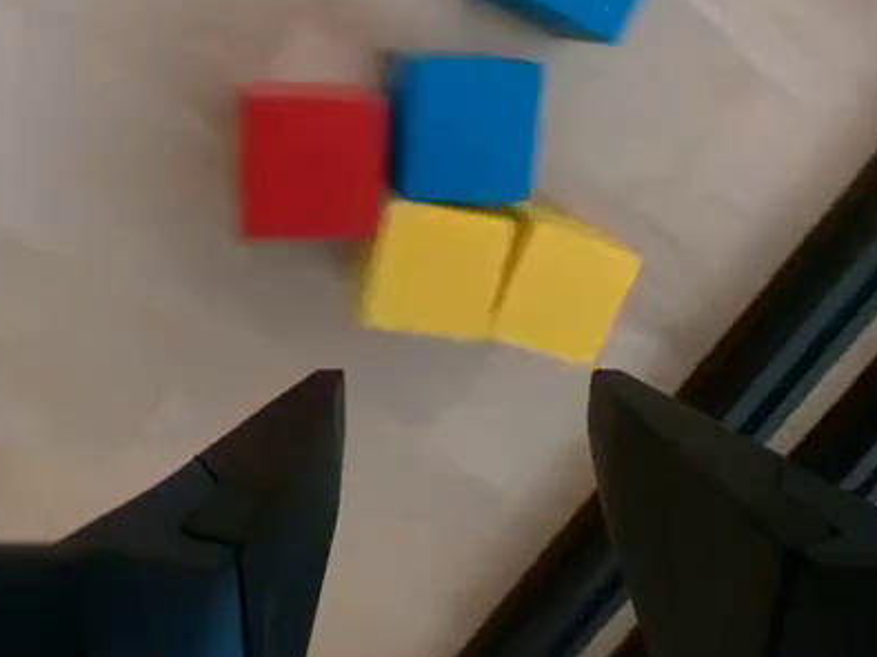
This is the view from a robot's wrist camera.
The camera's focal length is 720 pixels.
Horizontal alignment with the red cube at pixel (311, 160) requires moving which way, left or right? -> left
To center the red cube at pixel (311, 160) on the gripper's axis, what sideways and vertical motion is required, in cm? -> 2.8cm to the left and 2.6cm up
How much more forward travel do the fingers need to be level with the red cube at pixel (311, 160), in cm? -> ~4.9cm
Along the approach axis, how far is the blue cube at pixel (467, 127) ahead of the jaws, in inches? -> ~2.2in
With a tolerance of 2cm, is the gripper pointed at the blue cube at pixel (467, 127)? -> no
